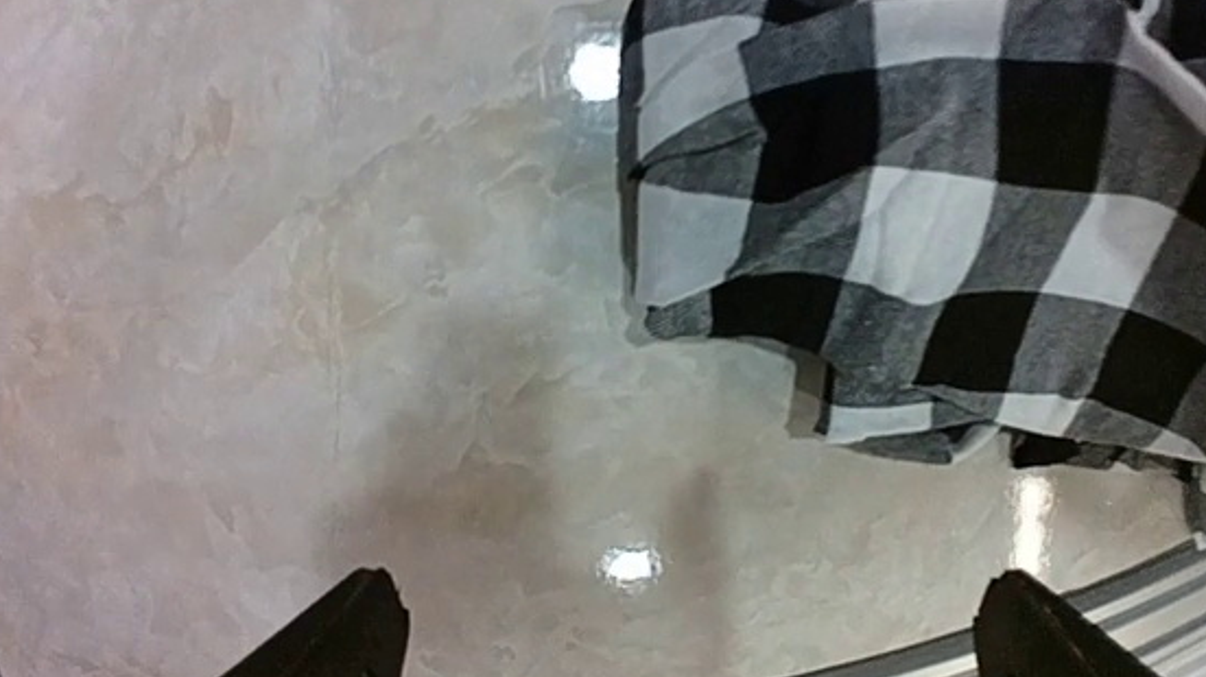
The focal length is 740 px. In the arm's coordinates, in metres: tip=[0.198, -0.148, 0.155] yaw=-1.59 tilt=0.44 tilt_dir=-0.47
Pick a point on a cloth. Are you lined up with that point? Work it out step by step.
Cloth: pixel (1030, 167)
Spot straight below the gripper: (598, 377)
Offset right in the picture ≈ 0.113 m
Offset up in the picture ≈ 0.068 m
Picture right, in the arm's axes = (cos(yaw), sin(yaw)) = (cos(-1.59), sin(-1.59)) = (-0.019, -1.000)
Picture up, in the arm's axes = (-sin(yaw), cos(yaw)) = (1.000, -0.019)
Move = offset right · picture right + offset up · picture up = 0.113 · (-0.019, -1.000) + 0.068 · (1.000, -0.019) = (0.066, -0.114) m
Goal = tip + move = (0.198, -0.148) + (0.066, -0.114) = (0.264, -0.262) m
Distance to move = √(0.066² + (-0.114)²) = 0.132 m
Lined up (within 0.02 m)? 0.132 ≥ 0.02, so no
